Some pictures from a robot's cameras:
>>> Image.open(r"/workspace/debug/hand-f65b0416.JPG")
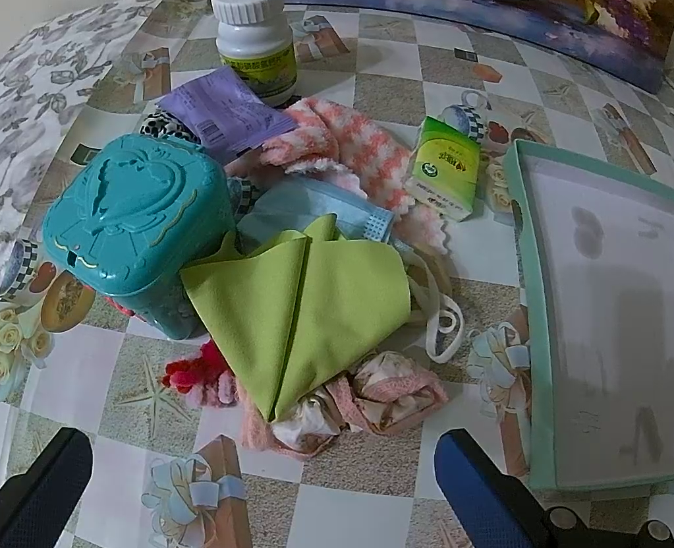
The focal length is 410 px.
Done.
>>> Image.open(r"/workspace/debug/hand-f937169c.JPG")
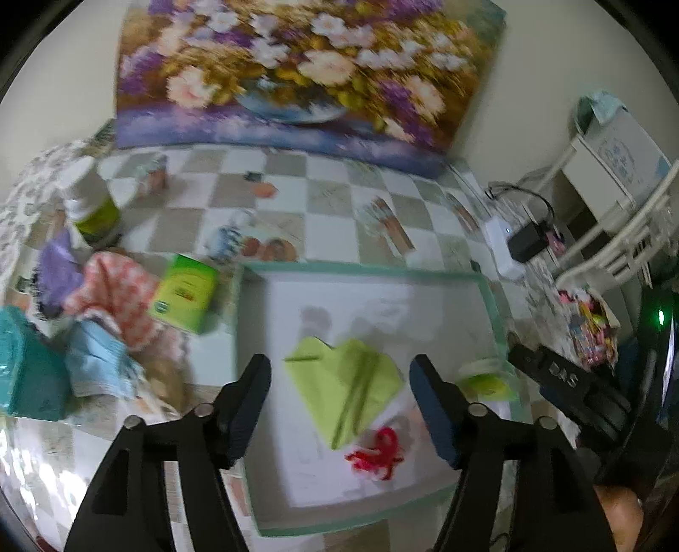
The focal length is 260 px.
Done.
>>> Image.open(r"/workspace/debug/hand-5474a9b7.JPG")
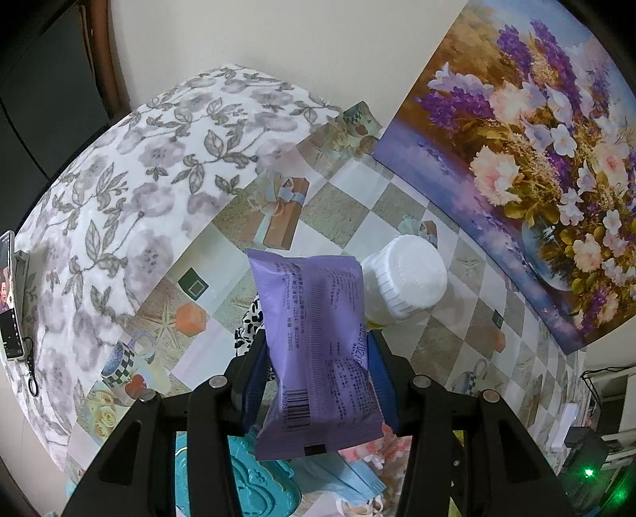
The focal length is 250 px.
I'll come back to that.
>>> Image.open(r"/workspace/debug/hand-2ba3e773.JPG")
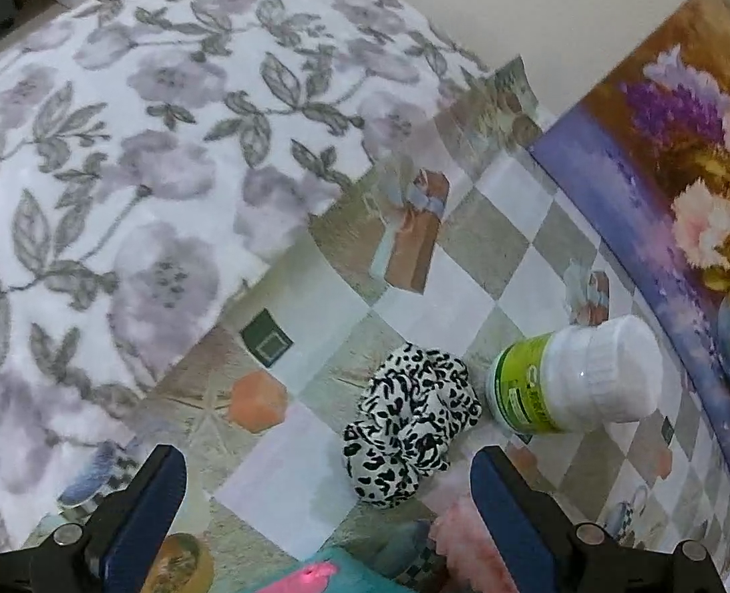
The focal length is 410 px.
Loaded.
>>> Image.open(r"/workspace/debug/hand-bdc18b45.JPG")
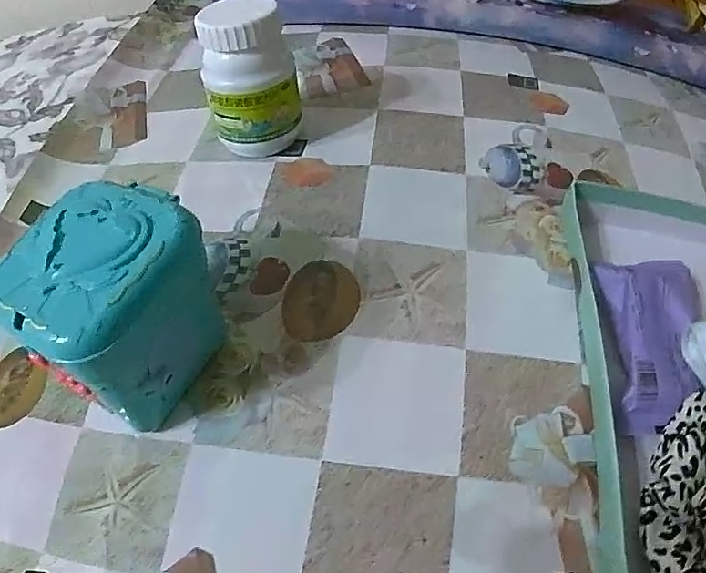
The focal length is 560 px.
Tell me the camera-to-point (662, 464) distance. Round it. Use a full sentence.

Point (662, 464) appears at a camera distance of 21 centimeters.

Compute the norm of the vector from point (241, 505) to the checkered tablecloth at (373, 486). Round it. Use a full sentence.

Point (241, 505) and the checkered tablecloth at (373, 486) are 6 centimeters apart.

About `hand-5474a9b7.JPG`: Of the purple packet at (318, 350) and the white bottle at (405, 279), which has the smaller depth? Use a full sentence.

Weighing the purple packet at (318, 350) against the white bottle at (405, 279) for camera distance, the nearer is the purple packet.

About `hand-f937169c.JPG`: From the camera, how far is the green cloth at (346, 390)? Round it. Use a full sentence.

The z-distance from the camera to the green cloth at (346, 390) is 20 centimeters.

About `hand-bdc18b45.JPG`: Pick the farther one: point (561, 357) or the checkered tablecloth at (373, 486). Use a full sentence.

Comparing how far point (561, 357) and the checkered tablecloth at (373, 486) are from the camera, the farther is point (561, 357).

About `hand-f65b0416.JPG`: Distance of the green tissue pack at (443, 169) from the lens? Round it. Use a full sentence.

Relative to the camera, the green tissue pack at (443, 169) sits at a depth of 26 centimeters.

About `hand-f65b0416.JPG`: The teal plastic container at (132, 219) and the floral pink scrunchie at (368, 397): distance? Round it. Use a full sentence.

Measured in 3D, the distance from the teal plastic container at (132, 219) to the floral pink scrunchie at (368, 397) is 14 centimeters.

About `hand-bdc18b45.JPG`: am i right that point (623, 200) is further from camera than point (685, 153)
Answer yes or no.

no

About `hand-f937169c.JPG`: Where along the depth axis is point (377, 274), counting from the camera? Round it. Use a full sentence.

The distance between the lens and point (377, 274) is 27 centimeters.

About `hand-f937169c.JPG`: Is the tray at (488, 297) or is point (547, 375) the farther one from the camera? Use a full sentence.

Checking the tray at (488, 297) against point (547, 375), the farther from the camera turns out to be the tray at (488, 297).

